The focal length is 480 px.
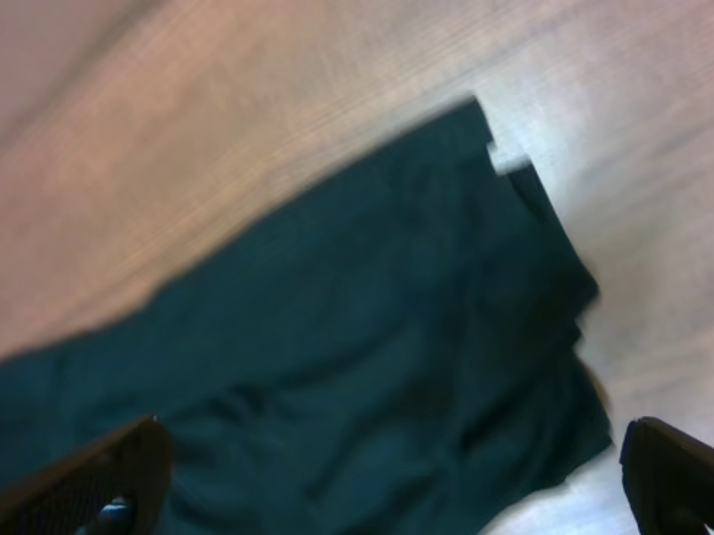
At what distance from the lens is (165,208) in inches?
15.14

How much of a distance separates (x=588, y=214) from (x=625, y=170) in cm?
3.2

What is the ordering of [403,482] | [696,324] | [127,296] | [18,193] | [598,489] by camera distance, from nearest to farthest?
[696,324], [598,489], [403,482], [127,296], [18,193]

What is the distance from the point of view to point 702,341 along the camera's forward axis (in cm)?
25.9

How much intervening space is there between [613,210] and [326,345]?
8.09 inches

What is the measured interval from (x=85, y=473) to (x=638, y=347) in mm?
287

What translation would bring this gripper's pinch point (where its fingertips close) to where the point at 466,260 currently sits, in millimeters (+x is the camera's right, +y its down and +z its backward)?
(62, -39, -208)

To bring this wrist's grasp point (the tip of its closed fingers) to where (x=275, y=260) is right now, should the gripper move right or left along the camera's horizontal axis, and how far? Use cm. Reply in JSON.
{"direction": "left", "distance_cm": 6.4}

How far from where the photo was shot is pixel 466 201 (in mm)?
298

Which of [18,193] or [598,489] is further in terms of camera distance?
[18,193]

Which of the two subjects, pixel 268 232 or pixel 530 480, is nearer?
pixel 530 480

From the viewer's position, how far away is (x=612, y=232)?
0.271m

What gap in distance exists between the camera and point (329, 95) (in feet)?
1.071

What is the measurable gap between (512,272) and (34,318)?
414mm

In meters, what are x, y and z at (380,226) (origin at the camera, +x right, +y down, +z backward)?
(0.016, -0.027, -0.320)

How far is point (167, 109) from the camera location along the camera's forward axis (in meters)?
0.374

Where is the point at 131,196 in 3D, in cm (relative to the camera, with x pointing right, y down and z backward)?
(-17.7, -5.6, -39.5)

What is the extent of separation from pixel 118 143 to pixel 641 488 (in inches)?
16.36

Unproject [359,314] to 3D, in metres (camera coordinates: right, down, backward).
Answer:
(0.002, 0.032, -0.332)

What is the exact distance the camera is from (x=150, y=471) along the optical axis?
0.302 feet

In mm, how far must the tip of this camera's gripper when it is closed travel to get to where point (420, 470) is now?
260

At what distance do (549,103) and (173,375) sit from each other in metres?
0.333

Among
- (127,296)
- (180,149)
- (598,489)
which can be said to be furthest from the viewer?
(127,296)

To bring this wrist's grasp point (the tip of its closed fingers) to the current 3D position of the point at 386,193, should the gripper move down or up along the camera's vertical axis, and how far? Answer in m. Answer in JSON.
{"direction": "up", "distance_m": 0.083}

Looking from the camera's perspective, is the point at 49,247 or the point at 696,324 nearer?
the point at 696,324

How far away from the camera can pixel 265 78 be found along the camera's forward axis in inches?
13.46

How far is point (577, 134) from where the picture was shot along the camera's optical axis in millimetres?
273
